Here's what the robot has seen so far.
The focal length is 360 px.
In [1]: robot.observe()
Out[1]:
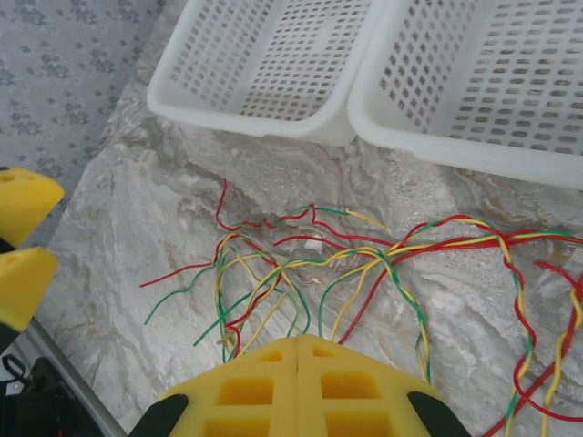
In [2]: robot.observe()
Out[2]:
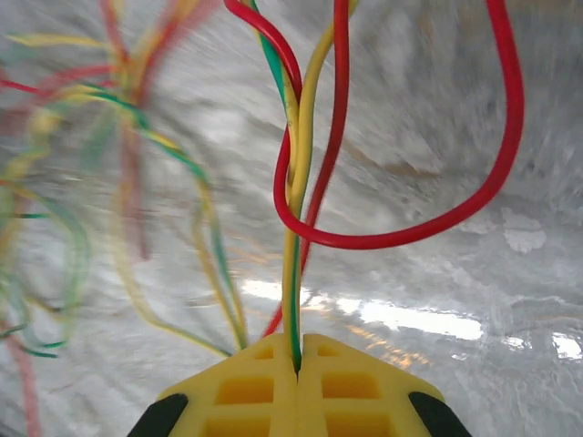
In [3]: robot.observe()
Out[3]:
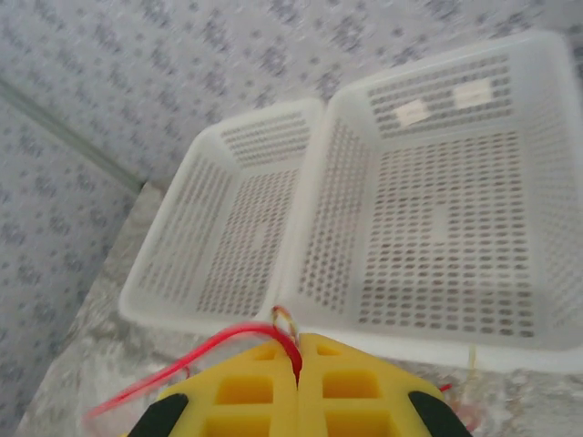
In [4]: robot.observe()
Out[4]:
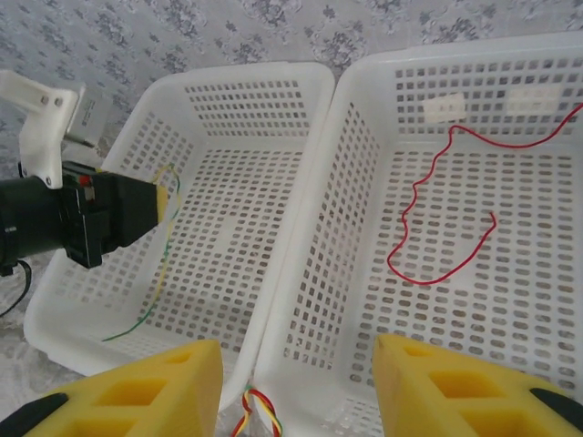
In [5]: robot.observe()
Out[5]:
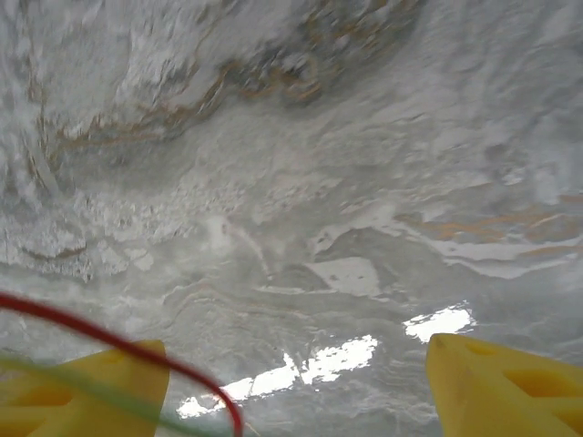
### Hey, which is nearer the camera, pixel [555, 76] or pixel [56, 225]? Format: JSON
{"value": "pixel [555, 76]"}

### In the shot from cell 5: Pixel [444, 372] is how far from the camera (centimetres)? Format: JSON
{"value_cm": 8}

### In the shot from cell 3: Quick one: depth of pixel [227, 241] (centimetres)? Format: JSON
{"value_cm": 60}

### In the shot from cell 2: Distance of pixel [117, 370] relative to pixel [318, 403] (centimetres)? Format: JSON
{"value_cm": 23}

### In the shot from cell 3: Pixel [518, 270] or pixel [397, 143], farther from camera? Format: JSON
{"value": "pixel [397, 143]"}

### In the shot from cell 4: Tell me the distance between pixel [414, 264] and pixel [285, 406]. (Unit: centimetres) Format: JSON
{"value_cm": 18}

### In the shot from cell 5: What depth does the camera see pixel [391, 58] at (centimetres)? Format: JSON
{"value_cm": 16}

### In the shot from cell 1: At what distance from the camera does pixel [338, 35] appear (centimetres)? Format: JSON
{"value_cm": 42}

